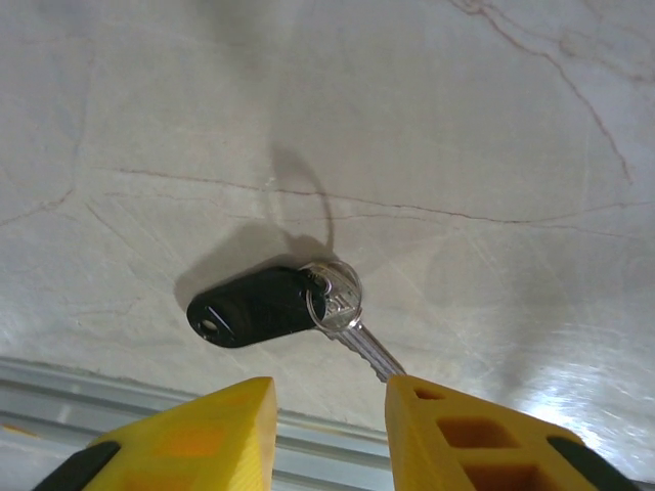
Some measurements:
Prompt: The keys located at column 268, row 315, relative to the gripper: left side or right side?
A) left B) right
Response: A)

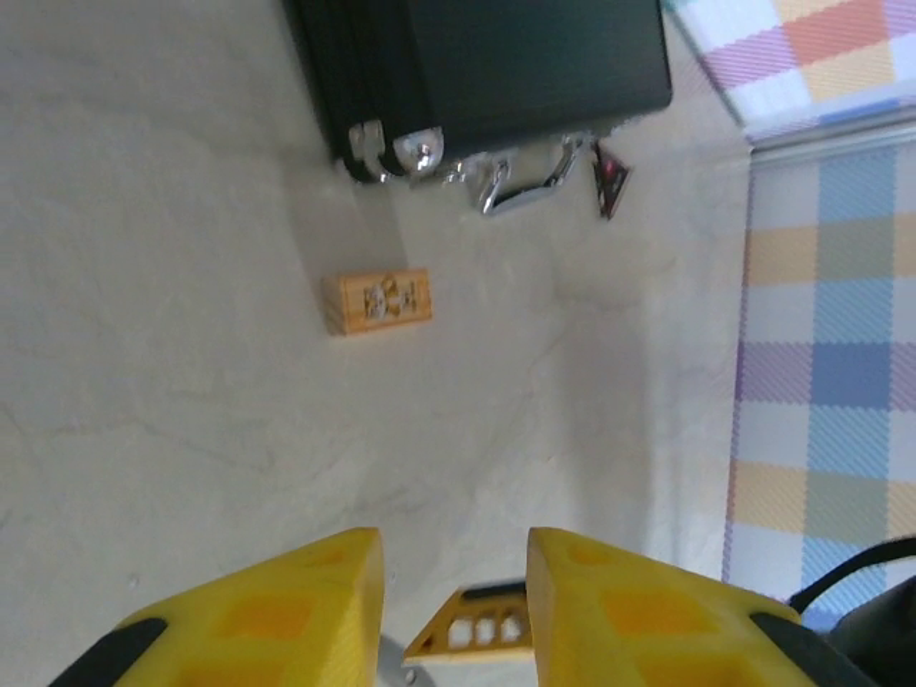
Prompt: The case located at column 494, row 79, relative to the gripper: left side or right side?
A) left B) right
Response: B)

